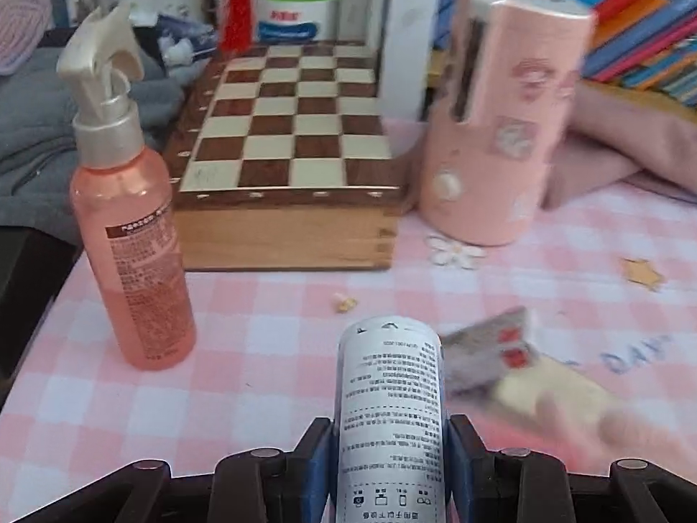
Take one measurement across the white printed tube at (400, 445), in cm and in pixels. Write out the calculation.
Actual size ≈ 2.6 cm
Opposite edges: (337, 445), (443, 445)
Size in the image = 443 - 337 = 106 px
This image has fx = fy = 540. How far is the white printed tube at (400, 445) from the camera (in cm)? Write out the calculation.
Depth = focal length × actual size / size in the image = 540 × 2.6 / 106 = 13.2 cm
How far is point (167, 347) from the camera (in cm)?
24.6
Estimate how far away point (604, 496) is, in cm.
9.2
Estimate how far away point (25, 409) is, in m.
0.22
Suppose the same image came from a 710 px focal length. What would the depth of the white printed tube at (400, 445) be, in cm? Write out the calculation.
Depth = focal length × actual size / size in the image = 710 × 2.6 / 106 = 17.4 cm
